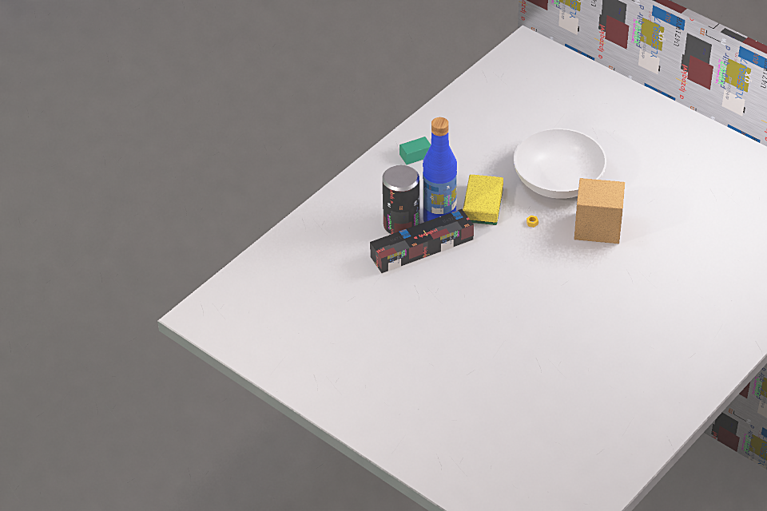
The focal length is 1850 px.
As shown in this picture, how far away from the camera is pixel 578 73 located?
11.901ft

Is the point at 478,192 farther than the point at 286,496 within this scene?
No

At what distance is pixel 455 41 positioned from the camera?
507.8 cm

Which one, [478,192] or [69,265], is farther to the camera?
[69,265]

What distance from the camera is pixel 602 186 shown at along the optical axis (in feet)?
10.754

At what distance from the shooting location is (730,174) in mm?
3421

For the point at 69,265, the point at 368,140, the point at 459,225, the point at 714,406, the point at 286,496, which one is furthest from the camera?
the point at 368,140

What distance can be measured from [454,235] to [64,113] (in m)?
1.917

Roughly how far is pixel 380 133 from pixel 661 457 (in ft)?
6.613

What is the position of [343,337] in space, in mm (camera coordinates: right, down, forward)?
(-69, 140, 3159)

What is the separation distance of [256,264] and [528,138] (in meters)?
0.563

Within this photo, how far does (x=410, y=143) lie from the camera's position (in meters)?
3.454

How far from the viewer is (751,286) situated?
10.577ft

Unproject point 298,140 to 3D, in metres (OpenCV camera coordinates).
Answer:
(-0.221, -0.300, 4.812)

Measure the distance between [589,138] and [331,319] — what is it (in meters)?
0.617

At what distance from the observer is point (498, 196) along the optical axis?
334.8 cm

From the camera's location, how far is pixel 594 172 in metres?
3.405
